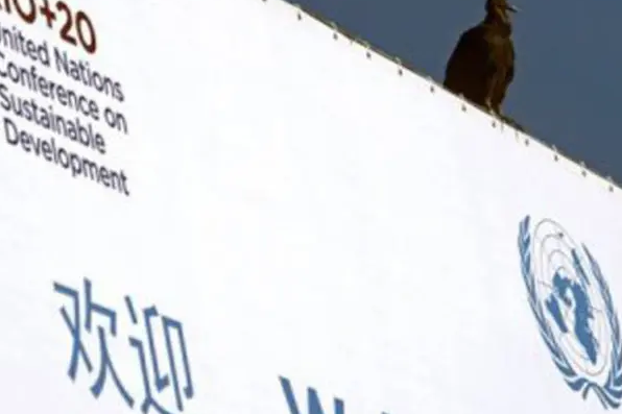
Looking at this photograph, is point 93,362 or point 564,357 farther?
point 564,357

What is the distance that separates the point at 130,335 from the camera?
48.1 feet

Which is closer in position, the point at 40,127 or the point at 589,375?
the point at 40,127

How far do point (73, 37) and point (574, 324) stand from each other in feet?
15.9

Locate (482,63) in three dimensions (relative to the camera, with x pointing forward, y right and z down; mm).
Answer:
(19620, 1010, -848)

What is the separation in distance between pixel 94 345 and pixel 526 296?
4.53 metres

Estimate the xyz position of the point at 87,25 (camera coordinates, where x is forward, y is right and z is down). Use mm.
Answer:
(15142, -1018, -826)

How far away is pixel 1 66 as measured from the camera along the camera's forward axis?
14435 millimetres

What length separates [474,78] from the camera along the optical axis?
19.5m

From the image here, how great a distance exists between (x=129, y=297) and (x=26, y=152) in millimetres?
842

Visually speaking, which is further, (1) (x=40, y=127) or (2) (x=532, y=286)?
(2) (x=532, y=286)

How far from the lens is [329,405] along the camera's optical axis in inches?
637

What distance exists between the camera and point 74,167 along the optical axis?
14.7 m

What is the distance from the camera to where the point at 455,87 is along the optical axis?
19556mm

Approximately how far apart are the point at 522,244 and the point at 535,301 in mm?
331

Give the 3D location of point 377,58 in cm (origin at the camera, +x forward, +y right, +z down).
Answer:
(1772, 35, -79)

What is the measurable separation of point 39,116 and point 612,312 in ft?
18.6

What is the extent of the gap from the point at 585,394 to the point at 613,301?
2.73 ft

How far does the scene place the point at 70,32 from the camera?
1500 centimetres

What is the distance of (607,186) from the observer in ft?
65.1

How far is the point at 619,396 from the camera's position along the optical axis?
19.1 m
